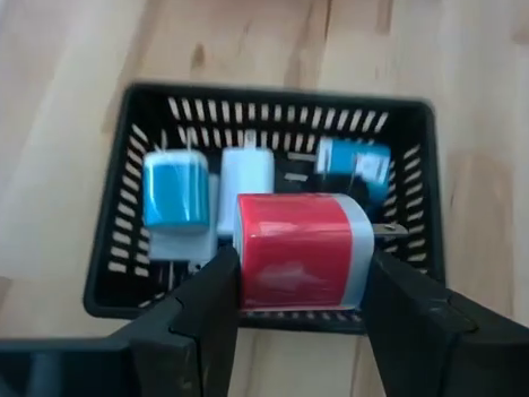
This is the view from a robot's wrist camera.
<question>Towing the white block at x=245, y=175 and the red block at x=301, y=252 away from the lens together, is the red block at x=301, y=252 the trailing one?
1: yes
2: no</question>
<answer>1</answer>
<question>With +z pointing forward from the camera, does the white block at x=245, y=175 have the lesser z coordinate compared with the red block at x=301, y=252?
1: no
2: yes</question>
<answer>1</answer>
